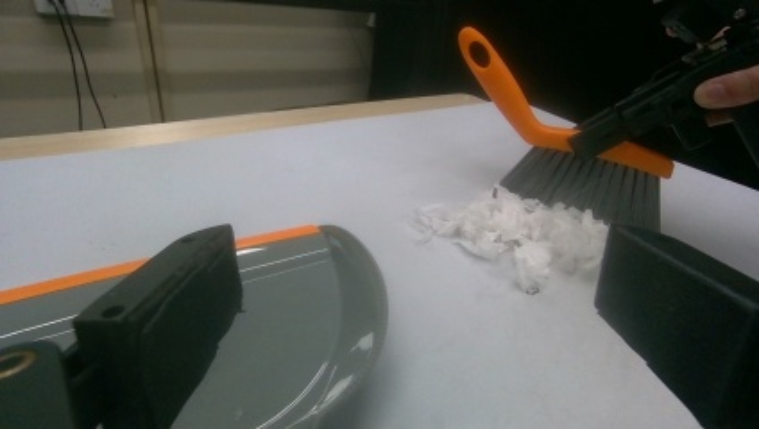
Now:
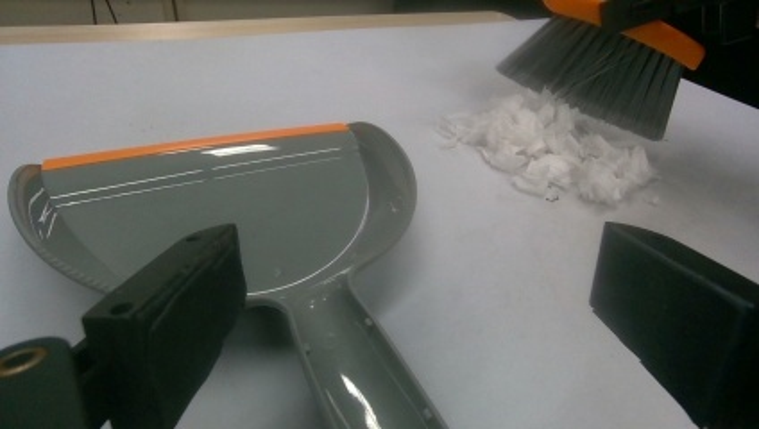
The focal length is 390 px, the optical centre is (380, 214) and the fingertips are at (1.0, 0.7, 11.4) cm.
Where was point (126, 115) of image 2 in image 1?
[88, 232]
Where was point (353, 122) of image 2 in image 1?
[324, 224]
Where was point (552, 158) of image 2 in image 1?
[533, 246]
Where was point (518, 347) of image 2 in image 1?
out of view
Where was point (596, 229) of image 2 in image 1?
[583, 321]
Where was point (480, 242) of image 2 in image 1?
[462, 350]
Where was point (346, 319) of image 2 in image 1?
out of view
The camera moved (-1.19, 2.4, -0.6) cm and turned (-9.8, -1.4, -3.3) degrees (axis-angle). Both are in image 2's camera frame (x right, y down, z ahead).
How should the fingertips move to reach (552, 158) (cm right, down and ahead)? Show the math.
Same point in image 1: (533, 246)
Lens distortion: small
Without the rotation = (533, 246) rotated by (9.8, 1.4, 3.3) degrees = (544, 188)
Disparity in y = 188 - 158 = 30 px
Pixels from centre = 188 - 214 = -26 px
Depth = (focal length * move down - pixels from centre * move ahead) / disparity = (390 * 2.4 - (-26) * (-0.6)) / 30 = (936 - 15.6) / 30 = 920.4 / 30 = 30.7 cm
Right of the camera = (x - centre x) * depth / focal length = (552 - 380) * 30.7 / 390 = 13.5 cm
Down from the camera = (y - centre y) * depth / focal length = (158 - 214) * 30.7 / 390 = -4.4 cm
Offset = (right, down, depth) - fingertips = (13.5, -4.4, 30.7) - (1.0, 0.7, 11.4) = (12.5, -5.1, 19.3) cm
If I closed now, would that point be between the fingertips? no
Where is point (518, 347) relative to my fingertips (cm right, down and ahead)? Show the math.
Same point in image 1: out of view, so can't triangulate
Depth by eye ≈ 17.6 cm
Right of the camera = (x - centre x) * depth / focal length = (518 - 380) * 17.6 / 390 = 6.2 cm
Down from the camera = (y - centre y) * depth / focal length = (347 - 214) * 17.6 / 390 = 6.0 cm
Offset = (right, down, depth) - fingertips = (6.2, 6.0, 17.6) - (1.0, 0.7, 11.4) = (5.2, 5.3, 6.2) cm
If I closed now, would that point be between the fingertips? no
